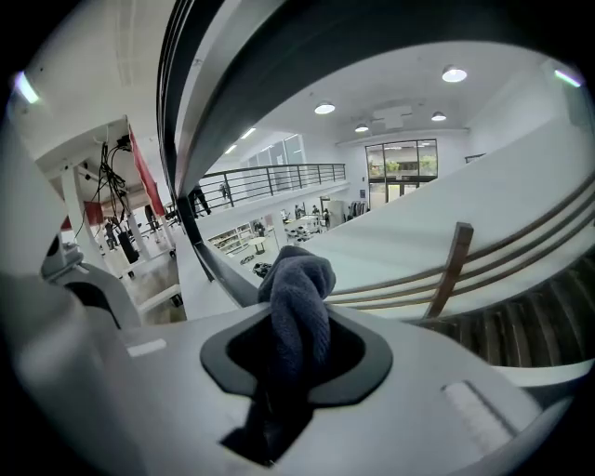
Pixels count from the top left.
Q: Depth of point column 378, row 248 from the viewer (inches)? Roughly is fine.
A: 60
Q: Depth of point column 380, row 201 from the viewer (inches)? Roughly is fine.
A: 269
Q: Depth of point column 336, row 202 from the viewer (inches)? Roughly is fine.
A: 317
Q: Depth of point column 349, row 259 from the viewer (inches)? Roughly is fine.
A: 73
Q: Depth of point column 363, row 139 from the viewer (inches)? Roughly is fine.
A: 220
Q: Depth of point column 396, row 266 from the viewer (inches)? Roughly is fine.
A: 56
